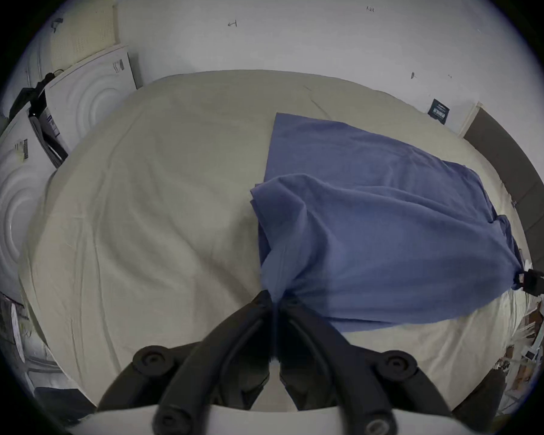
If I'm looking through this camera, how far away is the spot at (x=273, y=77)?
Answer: Around 49.7 cm.
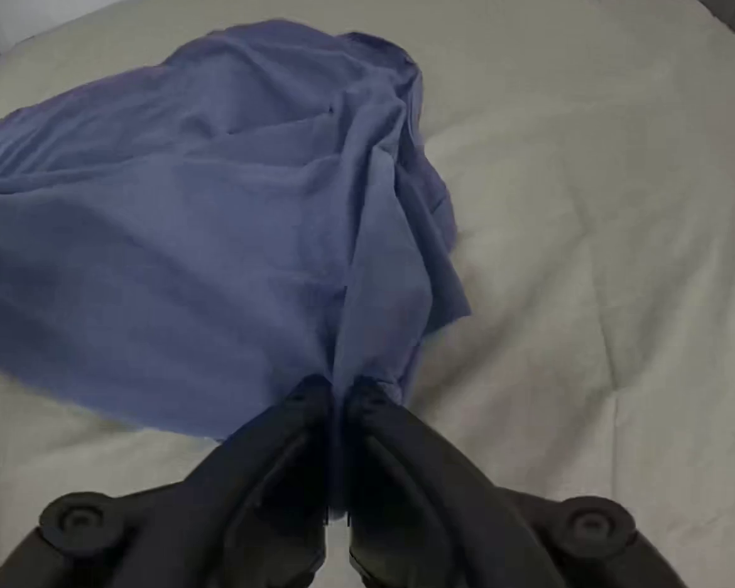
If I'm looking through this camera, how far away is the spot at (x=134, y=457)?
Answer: Around 14.9 cm.
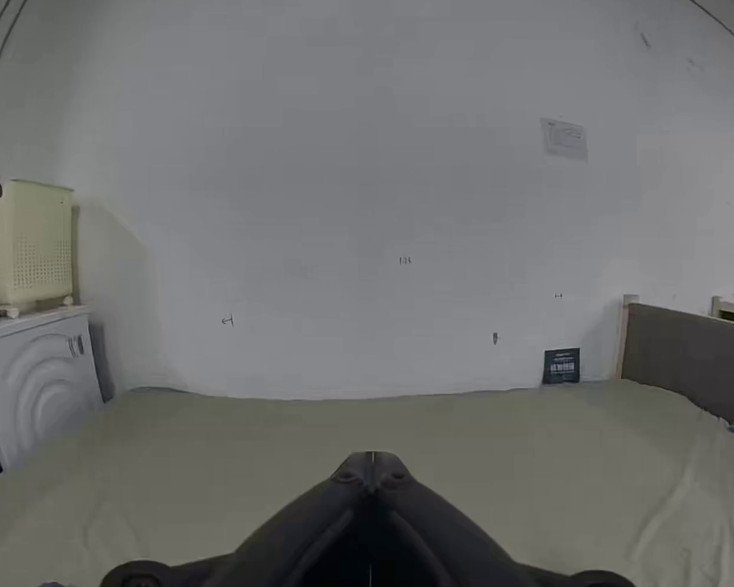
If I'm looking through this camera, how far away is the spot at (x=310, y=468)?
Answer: Around 66.3 cm.
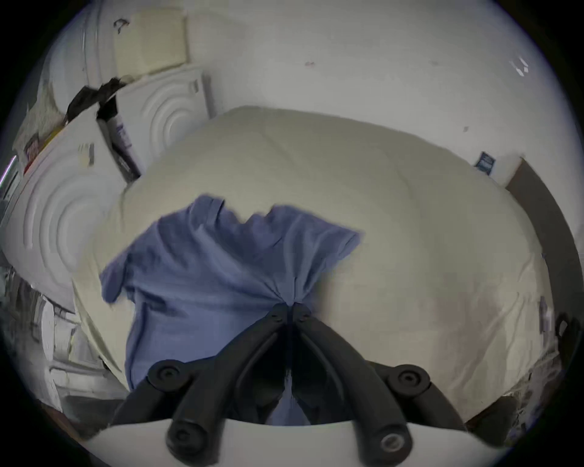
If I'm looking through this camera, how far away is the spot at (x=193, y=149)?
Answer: Around 48.3 cm.
